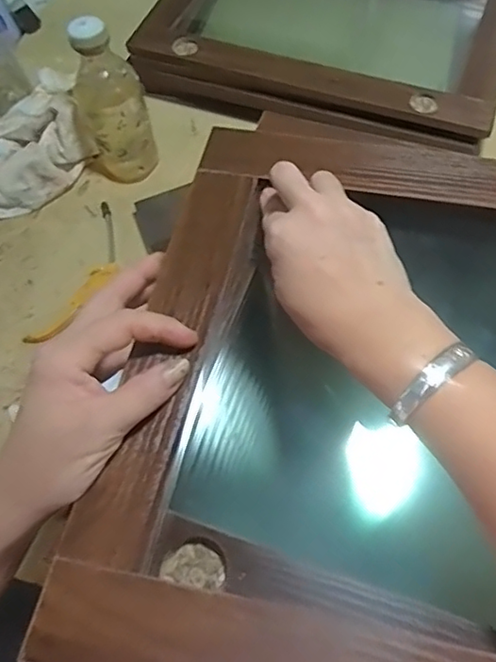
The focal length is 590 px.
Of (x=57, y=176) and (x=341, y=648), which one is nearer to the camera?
(x=341, y=648)

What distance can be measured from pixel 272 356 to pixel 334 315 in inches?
5.60

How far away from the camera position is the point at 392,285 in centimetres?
32.2

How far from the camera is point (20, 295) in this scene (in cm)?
70.7

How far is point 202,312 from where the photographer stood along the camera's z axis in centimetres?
37.4

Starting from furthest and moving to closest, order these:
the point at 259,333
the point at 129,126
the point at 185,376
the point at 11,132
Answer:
the point at 11,132, the point at 129,126, the point at 259,333, the point at 185,376

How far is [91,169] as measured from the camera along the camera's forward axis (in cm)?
80.1

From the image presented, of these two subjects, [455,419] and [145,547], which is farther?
[145,547]

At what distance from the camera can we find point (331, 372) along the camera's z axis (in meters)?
0.47

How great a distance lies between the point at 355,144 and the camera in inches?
16.80

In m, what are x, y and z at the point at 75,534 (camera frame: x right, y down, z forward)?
(-0.088, 0.102, 0.328)

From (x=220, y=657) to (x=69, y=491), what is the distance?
10.9 centimetres

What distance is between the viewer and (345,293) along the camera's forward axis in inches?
12.57

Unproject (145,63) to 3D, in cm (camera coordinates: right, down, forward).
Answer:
(-13.8, -36.4, 76.8)

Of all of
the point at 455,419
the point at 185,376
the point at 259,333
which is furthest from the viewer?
the point at 259,333

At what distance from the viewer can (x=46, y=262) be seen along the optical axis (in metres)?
0.72

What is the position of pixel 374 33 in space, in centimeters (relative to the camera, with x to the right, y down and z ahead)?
(32.9, -77.4, 141.7)

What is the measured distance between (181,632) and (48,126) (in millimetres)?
598

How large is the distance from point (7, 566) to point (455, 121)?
0.61m

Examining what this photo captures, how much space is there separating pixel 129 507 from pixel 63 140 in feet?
1.72

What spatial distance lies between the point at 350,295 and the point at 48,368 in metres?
0.17

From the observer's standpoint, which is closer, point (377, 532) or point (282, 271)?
point (282, 271)

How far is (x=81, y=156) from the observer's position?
2.412 ft
